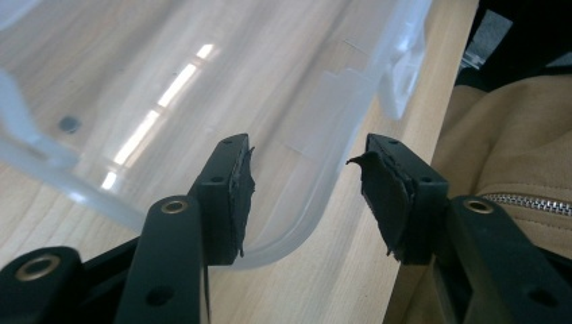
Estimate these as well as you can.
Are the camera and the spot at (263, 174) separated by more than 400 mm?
no
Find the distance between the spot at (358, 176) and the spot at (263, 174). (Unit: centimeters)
Roughly 7.5 cm.
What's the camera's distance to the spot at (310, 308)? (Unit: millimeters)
Close to 191 mm.
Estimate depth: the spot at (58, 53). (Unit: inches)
The camera is 8.2 in from the spot at (58, 53).
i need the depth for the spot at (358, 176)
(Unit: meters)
Depth: 0.229 m.
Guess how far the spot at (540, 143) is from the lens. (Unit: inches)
Close to 8.5 in.
